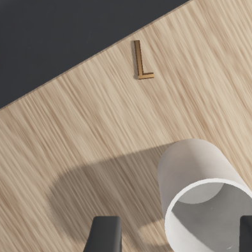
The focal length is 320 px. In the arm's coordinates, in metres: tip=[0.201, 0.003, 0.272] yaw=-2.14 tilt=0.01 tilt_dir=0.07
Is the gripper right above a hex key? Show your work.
Hex key: pixel (139, 62)
Spot straight below the gripper: (149, 94)
Gap right in the picture ≈ -0.010 m
Gap up in the picture ≈ 0.034 m
Picture right, in the arm's axes = (cos(yaw), sin(yaw)) = (cos(-2.14), sin(-2.14)) = (-0.539, -0.842)
Picture up, in the arm's axes = (-sin(yaw), cos(yaw)) = (0.842, -0.539)
Move = gap right × picture right + gap up × picture up = -0.010 × (-0.539, -0.842) + 0.034 × (0.842, -0.539) = (0.034, -0.010) m
Target = tip + move = (0.201, 0.003) + (0.034, -0.010) = (0.235, -0.007) m
Distance to move = √(0.034² + (-0.010)²) = 0.035 m
Lined up (within 0.02 m)? 0.035 ≥ 0.02, so no
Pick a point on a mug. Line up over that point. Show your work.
Mug: pixel (203, 204)
Spot straight below the gripper: (149, 94)
Gap right in the picture ≈ 0.057 m
Gap up in the picture ≈ -0.123 m
Picture right, in the arm's axes = (cos(yaw), sin(yaw)) = (cos(-2.14), sin(-2.14)) = (-0.539, -0.842)
Picture up, in the arm's axes = (-sin(yaw), cos(yaw)) = (0.842, -0.539)
Move = gap right × picture right + gap up × picture up = 0.057 × (-0.539, -0.842) + (-0.123) × (0.842, -0.539) = (-0.134, 0.018) m
Target = tip + move = (0.201, 0.003) + (-0.134, 0.018) = (0.067, 0.021) m
Distance to move = √((-0.134)² + 0.018²) = 0.135 m
Already lined up (within 0.02 m)? 0.135 ≥ 0.02, so no
